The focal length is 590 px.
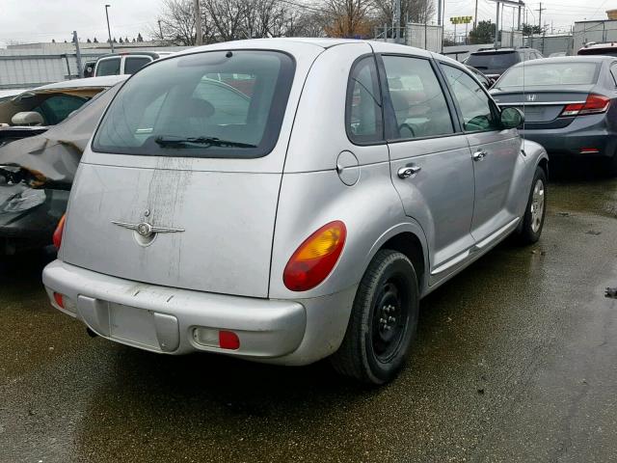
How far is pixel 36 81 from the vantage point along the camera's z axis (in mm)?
13766

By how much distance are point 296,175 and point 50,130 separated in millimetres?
2528

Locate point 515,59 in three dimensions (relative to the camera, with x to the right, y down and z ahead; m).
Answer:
(5.60, -4.66, 15.98)

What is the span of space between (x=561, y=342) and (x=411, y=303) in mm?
990

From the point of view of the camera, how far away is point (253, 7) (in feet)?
155

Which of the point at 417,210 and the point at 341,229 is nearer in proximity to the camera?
the point at 341,229

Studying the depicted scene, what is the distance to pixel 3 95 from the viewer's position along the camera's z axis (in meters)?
6.05

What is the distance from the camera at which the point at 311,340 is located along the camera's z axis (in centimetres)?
241

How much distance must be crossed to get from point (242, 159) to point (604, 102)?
591 centimetres

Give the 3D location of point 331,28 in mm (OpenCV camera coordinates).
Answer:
(1365, -12229, 35594)

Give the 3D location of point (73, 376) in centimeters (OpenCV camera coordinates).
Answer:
(-124, 77, 313)

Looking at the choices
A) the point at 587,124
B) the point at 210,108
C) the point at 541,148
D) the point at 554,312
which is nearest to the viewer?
the point at 210,108

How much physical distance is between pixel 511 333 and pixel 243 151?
2.01 meters

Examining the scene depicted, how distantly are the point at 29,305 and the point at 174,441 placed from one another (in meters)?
2.16

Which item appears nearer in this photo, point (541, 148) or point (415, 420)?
point (415, 420)

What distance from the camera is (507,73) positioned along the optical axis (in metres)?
8.43

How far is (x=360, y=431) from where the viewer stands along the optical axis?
2576 millimetres

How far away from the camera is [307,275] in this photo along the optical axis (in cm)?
234

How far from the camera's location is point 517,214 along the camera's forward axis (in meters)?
4.53

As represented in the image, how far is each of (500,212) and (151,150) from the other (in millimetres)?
2621

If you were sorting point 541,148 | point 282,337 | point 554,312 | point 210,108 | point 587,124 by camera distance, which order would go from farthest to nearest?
1. point 587,124
2. point 541,148
3. point 554,312
4. point 210,108
5. point 282,337

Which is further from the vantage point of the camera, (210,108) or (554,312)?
(554,312)

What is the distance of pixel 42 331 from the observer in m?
3.72
